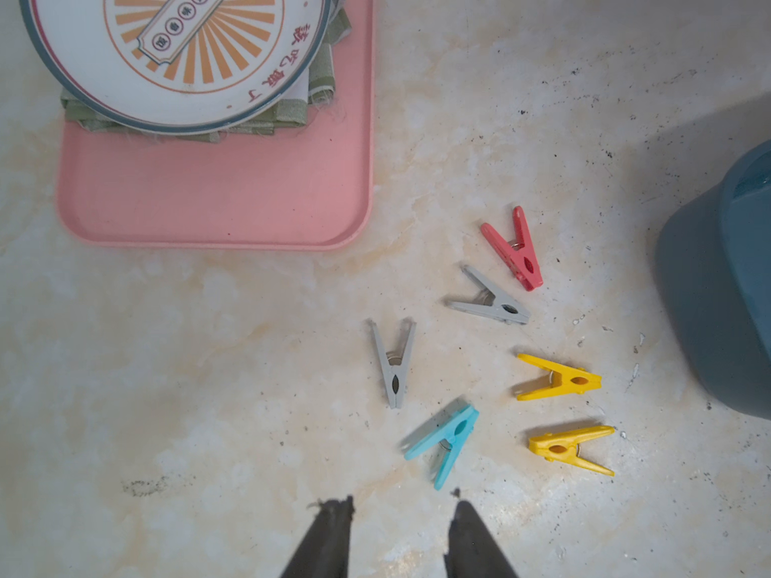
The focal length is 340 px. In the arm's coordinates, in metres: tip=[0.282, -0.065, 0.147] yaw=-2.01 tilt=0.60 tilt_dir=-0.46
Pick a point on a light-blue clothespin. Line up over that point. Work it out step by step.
Light-blue clothespin: at (454, 429)
Where the gripper would land: (385, 424)
Offset right in the picture ≈ 0.047 m
Offset up in the picture ≈ -0.003 m
Picture right, in the arm's axes = (cos(yaw), sin(yaw)) = (cos(-2.01), sin(-2.01)) = (-0.425, -0.905)
Picture up, in the arm's axes = (-sin(yaw), cos(yaw)) = (0.905, -0.425)
Move = offset right · picture right + offset up · picture up = 0.047 · (-0.425, -0.905) + (-0.003) · (0.905, -0.425) = (-0.023, -0.041) m
Goal = tip + move = (0.282, -0.065) + (-0.023, -0.041) = (0.259, -0.106) m
Distance to move = √((-0.023)² + (-0.041)²) = 0.047 m
Lined up already (within 0.02 m)? 0.047 ≥ 0.02, so no
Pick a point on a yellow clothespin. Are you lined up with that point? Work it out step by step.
Yellow clothespin: at (559, 446)
Where the gripper would land: (385, 424)
Offset right in the picture ≈ 0.116 m
Offset up in the picture ≈ -0.014 m
Picture right, in the arm's axes = (cos(yaw), sin(yaw)) = (cos(-2.01), sin(-2.01)) = (-0.425, -0.905)
Picture up, in the arm's axes = (-sin(yaw), cos(yaw)) = (0.905, -0.425)
Move = offset right · picture right + offset up · picture up = 0.116 · (-0.425, -0.905) + (-0.014) · (0.905, -0.425) = (-0.062, -0.099) m
Goal = tip + move = (0.282, -0.065) + (-0.062, -0.099) = (0.220, -0.164) m
Distance to move = √((-0.062)² + (-0.099)²) = 0.117 m
Lined up (within 0.02 m)? 0.117 ≥ 0.02, so no
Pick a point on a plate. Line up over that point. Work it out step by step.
Plate: at (176, 65)
Where the gripper would land: (385, 424)
Offset right in the picture ≈ -0.144 m
Offset up in the picture ≈ 0.232 m
Picture right, in the arm's axes = (cos(yaw), sin(yaw)) = (cos(-2.01), sin(-2.01)) = (-0.425, -0.905)
Picture up, in the arm's axes = (-sin(yaw), cos(yaw)) = (0.905, -0.425)
Move = offset right · picture right + offset up · picture up = -0.144 · (-0.425, -0.905) + 0.232 · (0.905, -0.425) = (0.271, 0.032) m
Goal = tip + move = (0.282, -0.065) + (0.271, 0.032) = (0.553, -0.033) m
Distance to move = √(0.271² + 0.032²) = 0.273 m
Lined up already (within 0.02 m)? 0.273 ≥ 0.02, so no
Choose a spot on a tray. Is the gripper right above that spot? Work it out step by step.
Tray: at (280, 191)
Where the gripper would land: (385, 424)
Offset right in the picture ≈ -0.075 m
Offset up in the picture ≈ 0.154 m
Picture right, in the arm's axes = (cos(yaw), sin(yaw)) = (cos(-2.01), sin(-2.01)) = (-0.425, -0.905)
Picture up, in the arm's axes = (-sin(yaw), cos(yaw)) = (0.905, -0.425)
Move = offset right · picture right + offset up · picture up = -0.075 · (-0.425, -0.905) + 0.154 · (0.905, -0.425) = (0.171, 0.002) m
Goal = tip + move = (0.282, -0.065) + (0.171, 0.002) = (0.453, -0.063) m
Distance to move = √(0.171² + 0.002²) = 0.171 m
Lined up (within 0.02 m)? 0.171 ≥ 0.02, so no
